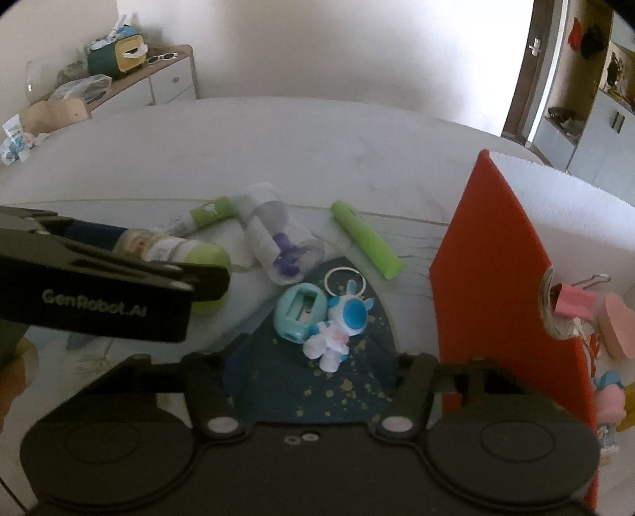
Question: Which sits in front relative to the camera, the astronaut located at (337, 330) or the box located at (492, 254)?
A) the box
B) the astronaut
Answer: A

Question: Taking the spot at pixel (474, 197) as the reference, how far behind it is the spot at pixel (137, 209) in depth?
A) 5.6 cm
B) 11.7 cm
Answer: B

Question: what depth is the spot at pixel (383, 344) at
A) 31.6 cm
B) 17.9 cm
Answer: B

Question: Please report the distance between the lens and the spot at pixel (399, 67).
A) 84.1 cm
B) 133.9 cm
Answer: A

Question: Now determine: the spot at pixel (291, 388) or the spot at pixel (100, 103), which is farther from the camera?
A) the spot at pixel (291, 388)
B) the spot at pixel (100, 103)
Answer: B

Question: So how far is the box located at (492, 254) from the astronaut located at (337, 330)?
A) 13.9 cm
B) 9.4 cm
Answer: B

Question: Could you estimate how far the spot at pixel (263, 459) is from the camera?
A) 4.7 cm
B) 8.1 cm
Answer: A

